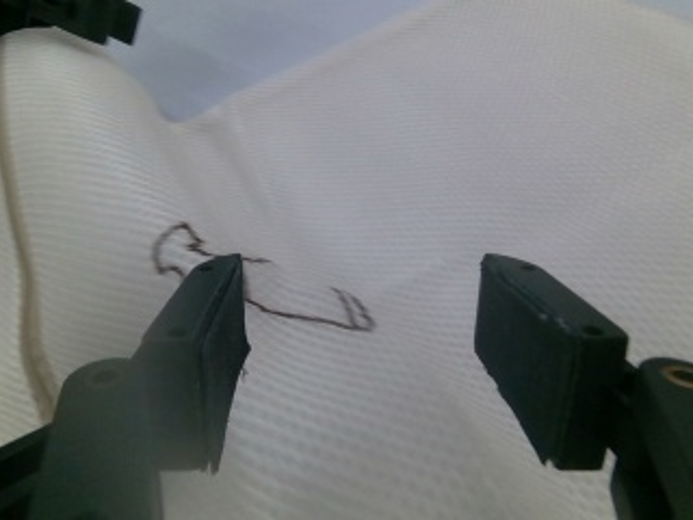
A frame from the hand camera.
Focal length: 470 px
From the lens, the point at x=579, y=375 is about 71 millimeters away.
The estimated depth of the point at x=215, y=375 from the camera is 76 millimeters.
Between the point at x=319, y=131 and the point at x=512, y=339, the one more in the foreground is the point at x=512, y=339.
